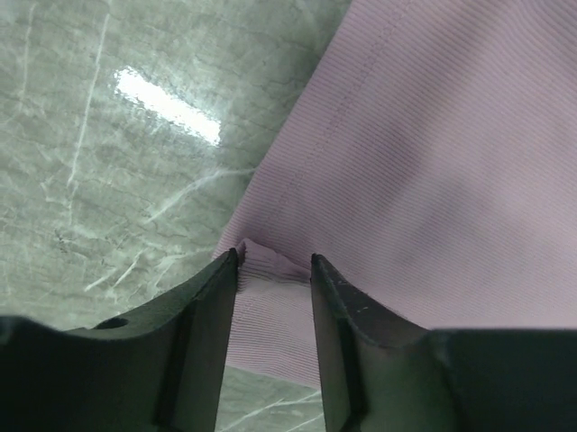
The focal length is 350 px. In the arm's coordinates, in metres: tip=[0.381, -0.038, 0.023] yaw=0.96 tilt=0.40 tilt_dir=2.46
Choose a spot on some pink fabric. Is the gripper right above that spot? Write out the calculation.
Pink fabric: pixel (419, 166)
Spot straight below the gripper: (273, 253)
Error right in the picture ≈ 0.058 m
Error up in the picture ≈ 0.039 m
Picture right, in the arm's axes = (cos(yaw), sin(yaw)) = (cos(0.96), sin(0.96)) = (0.574, 0.819)
Picture up, in the arm's axes = (-sin(yaw), cos(yaw)) = (-0.819, 0.574)
Move = error right × picture right + error up × picture up = 0.058 × (0.574, 0.819) + 0.039 × (-0.819, 0.574) = (0.001, 0.070) m
New position = tip + move = (0.381, -0.038) + (0.001, 0.070) = (0.382, 0.032) m
Distance to move = √(0.001² + 0.070²) = 0.070 m
Lined up (within 0.02 m)? 0.070 ≥ 0.02, so no
